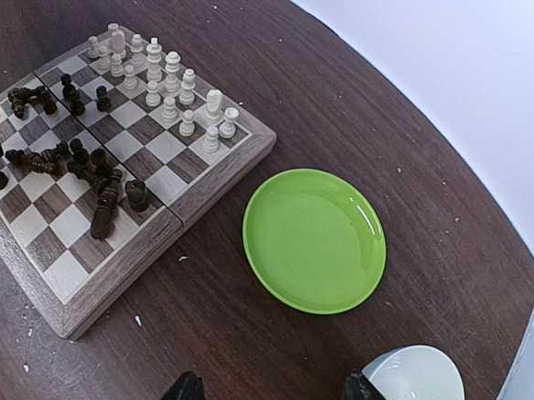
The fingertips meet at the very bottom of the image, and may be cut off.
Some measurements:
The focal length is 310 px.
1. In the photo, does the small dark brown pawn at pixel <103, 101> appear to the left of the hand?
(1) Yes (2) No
1
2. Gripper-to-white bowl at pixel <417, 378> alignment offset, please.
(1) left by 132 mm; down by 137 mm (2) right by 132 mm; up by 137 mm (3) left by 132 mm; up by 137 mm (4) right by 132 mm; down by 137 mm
4
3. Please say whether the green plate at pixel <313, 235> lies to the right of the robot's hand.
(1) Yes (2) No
1
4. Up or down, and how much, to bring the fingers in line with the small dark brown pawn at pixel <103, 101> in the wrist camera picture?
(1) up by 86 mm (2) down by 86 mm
1
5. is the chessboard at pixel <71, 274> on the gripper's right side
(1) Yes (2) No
2
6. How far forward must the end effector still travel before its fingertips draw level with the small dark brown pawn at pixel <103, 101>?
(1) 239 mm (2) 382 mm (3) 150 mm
1
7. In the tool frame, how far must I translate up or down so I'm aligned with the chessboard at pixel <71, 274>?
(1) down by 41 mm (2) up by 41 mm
1
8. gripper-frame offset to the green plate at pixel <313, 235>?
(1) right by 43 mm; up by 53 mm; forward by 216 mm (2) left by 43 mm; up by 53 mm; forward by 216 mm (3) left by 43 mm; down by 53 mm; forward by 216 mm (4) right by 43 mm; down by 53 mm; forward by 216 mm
4
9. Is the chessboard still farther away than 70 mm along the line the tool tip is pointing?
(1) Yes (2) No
1
